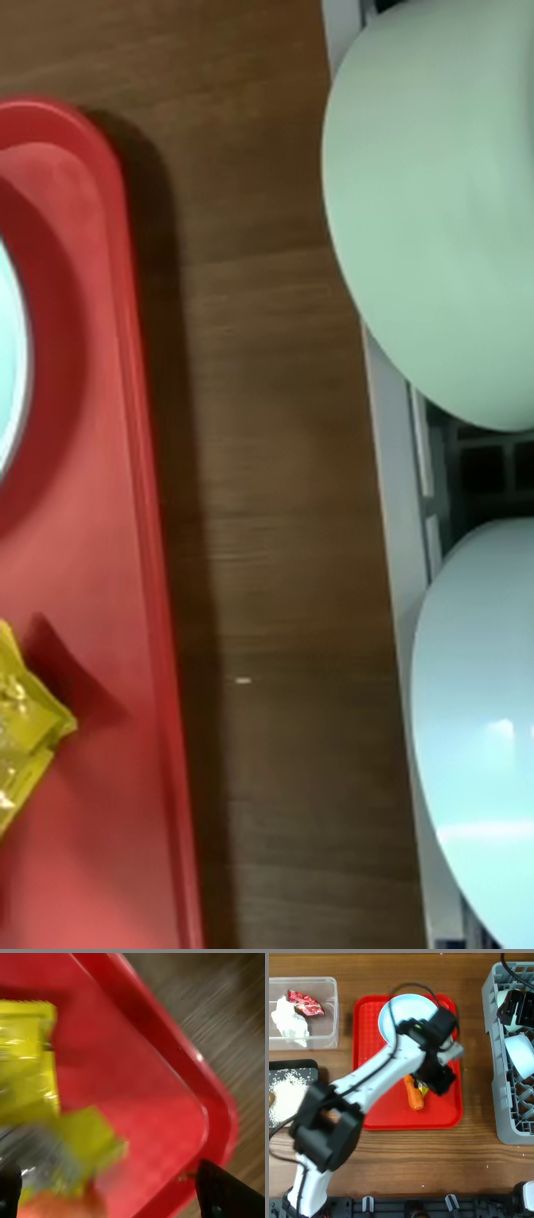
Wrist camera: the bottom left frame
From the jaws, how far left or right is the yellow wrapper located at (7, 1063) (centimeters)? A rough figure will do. Just about 5 cm left.
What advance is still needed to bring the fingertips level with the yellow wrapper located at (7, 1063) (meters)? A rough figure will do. Something like 0.04 m.
